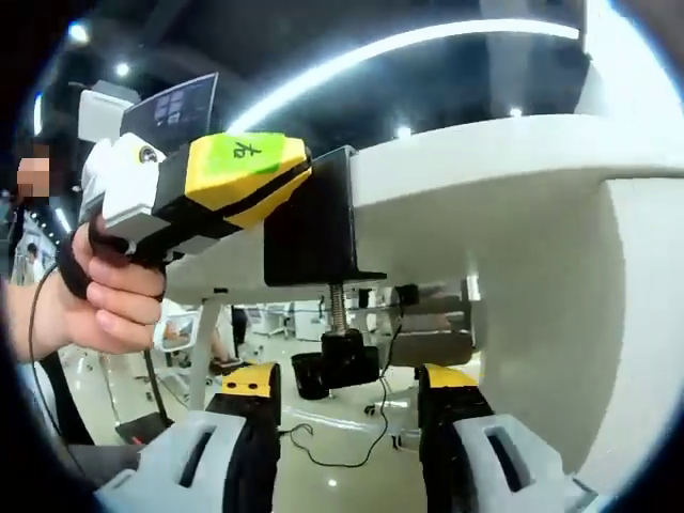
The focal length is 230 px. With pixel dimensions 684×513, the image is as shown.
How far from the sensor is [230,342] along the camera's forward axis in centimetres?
170.0

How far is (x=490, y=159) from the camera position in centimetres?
6.2

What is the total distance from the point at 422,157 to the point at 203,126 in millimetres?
967

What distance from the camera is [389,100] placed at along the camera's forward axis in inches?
88.54

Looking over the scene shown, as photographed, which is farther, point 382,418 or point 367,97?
point 367,97

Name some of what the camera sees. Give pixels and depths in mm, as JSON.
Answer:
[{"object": "black screw knob", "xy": [340, 359], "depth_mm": 97}, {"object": "black clamp fixture", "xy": [311, 218], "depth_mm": 92}, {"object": "worktop", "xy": [503, 171], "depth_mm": 60}]

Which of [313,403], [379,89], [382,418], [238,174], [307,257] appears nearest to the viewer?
[238,174]

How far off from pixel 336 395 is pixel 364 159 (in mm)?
1526

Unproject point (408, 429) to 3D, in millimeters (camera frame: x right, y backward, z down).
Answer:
(251, -779, 772)

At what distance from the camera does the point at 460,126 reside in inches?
2.66

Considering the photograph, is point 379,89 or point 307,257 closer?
point 307,257

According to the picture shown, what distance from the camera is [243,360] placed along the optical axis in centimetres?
171.3

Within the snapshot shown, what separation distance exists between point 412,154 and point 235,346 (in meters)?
2.177

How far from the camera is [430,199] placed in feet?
0.254

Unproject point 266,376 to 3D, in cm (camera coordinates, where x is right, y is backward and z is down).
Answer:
(-3.8, -8.4, 5.2)

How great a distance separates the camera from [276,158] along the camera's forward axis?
0.252ft

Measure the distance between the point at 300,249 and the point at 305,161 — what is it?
0.037 meters

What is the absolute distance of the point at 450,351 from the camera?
83.6 centimetres
